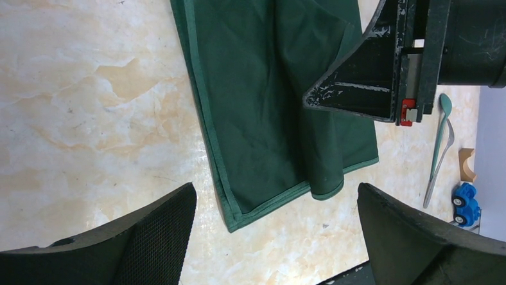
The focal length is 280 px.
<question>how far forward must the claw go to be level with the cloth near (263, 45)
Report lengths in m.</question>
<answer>0.189</answer>
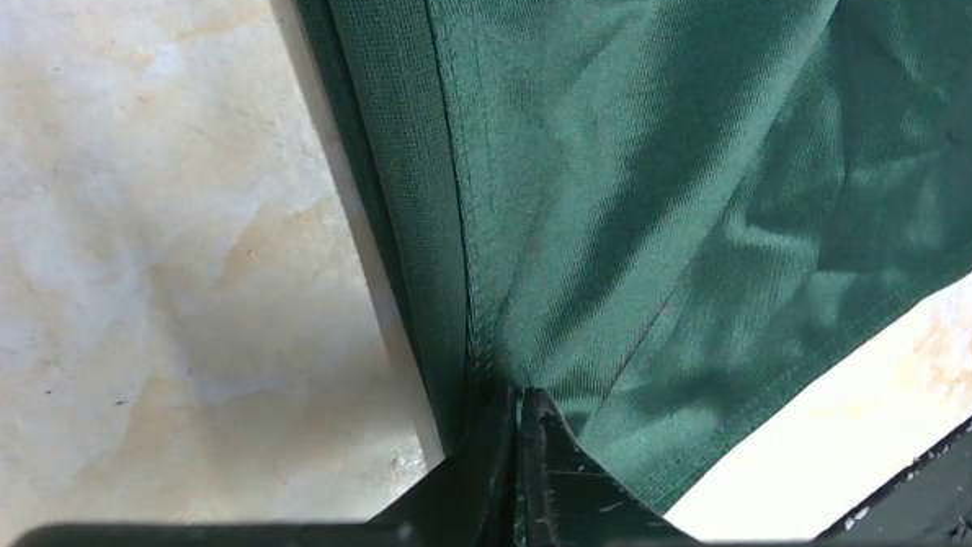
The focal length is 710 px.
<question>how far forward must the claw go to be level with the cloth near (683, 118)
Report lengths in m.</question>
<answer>0.049</answer>
